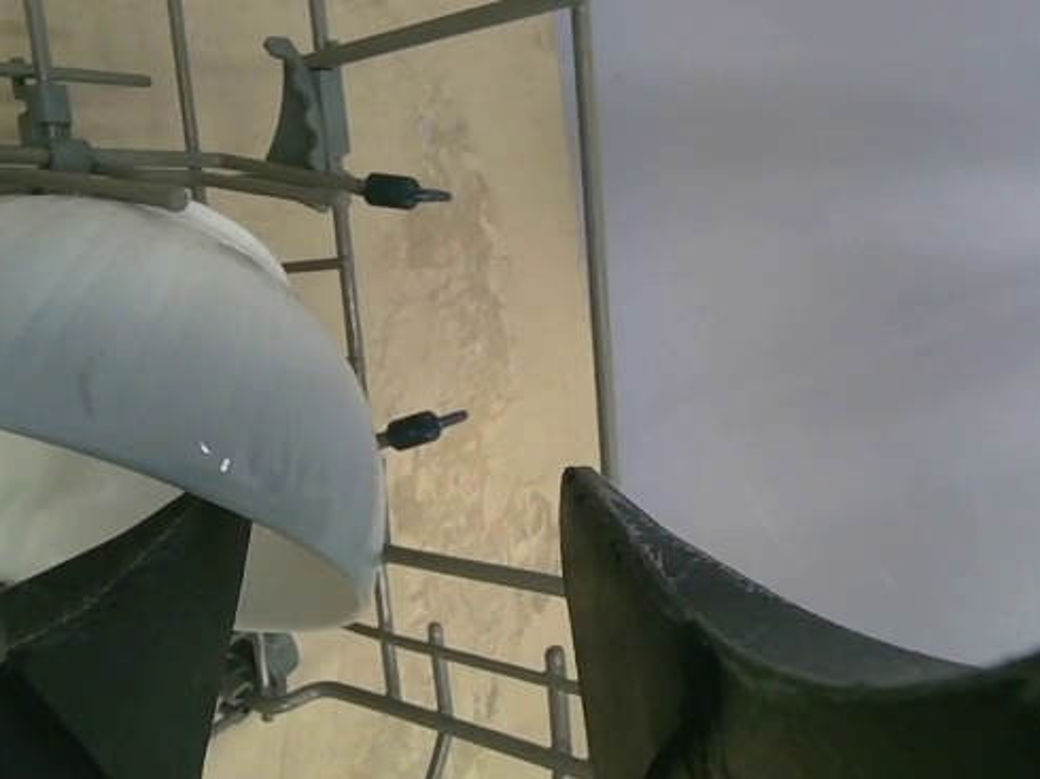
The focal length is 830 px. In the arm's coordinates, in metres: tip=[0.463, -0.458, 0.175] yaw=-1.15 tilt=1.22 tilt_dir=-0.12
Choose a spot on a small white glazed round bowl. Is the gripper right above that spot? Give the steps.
Small white glazed round bowl: pixel (7, 376)
Spot straight below the gripper: (368, 483)
Error right in the picture ≈ -0.063 m
Error up in the picture ≈ 0.016 m
Picture right, in the arm's axes = (cos(yaw), sin(yaw)) = (cos(-1.15), sin(-1.15)) = (0.408, -0.913)
Picture up, in the arm's axes = (-sin(yaw), cos(yaw)) = (0.913, 0.408)
Move = error right · picture right + error up · picture up = -0.063 · (0.408, -0.913) + 0.016 · (0.913, 0.408) = (-0.011, 0.064) m
New position = tip + move = (0.463, -0.458) + (-0.011, 0.064) = (0.452, -0.394) m
Length of the move = √((-0.011)² + 0.064²) = 0.065 m
Lined up (within 0.02 m)? 0.065 ≥ 0.02, so no
